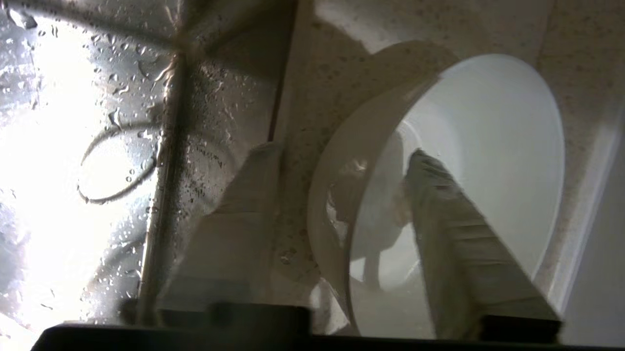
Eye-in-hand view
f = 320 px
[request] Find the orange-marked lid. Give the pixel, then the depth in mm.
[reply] not in the image
